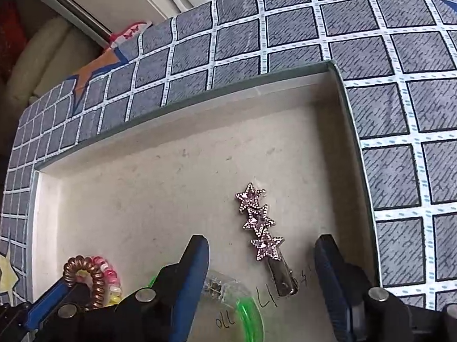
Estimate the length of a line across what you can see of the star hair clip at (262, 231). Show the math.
Actual size: about 6.3 cm
Endpoints: (245, 188), (288, 296)
Size in pixels = sqrt((288 - 245)^2 + (296 - 188)^2) = 116 px
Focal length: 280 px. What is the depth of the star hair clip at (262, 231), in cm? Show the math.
Depth = focal length * actual size / size in pixels = 280 * 6.3 / 116 = 15.2 cm
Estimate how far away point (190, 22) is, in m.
0.216
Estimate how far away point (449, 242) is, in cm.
11.0
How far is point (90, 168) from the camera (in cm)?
21.7
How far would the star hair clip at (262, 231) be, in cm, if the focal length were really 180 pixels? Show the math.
Depth = focal length * actual size / size in pixels = 180 * 6.3 / 116 = 9.8 cm
